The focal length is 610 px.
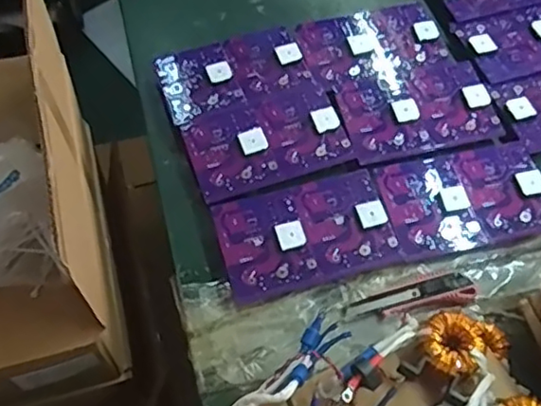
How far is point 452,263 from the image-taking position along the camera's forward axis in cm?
72.1

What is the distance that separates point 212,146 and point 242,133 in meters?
0.041

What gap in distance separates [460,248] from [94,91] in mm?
1614

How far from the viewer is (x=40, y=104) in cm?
60.4

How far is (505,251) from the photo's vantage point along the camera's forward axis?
0.730 m

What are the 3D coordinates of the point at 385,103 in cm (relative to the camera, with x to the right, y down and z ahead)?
(15.2, -13.2, 81.3)

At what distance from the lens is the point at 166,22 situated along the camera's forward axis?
947 millimetres

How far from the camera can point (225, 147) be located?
78.1cm

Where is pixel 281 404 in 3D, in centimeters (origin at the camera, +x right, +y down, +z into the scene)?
(1.0, 17.6, 53.6)

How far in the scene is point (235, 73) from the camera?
834 millimetres

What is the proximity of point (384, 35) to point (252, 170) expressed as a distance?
0.963 feet

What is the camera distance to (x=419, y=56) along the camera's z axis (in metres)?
0.859

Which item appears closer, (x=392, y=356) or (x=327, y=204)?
(x=392, y=356)

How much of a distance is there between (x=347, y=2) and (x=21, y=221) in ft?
1.967

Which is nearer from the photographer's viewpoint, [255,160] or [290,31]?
[255,160]

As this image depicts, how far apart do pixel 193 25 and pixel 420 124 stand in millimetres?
383

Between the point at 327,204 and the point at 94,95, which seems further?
the point at 94,95

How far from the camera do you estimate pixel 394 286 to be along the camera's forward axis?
710 millimetres

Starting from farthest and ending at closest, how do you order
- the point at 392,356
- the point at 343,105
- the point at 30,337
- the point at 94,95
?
the point at 94,95 > the point at 343,105 > the point at 30,337 > the point at 392,356

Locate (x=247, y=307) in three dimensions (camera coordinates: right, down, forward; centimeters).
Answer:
(-2.6, 11.8, 69.2)

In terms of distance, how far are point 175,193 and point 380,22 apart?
390 mm

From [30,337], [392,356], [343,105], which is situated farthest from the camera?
[343,105]

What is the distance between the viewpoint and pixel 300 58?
0.850m
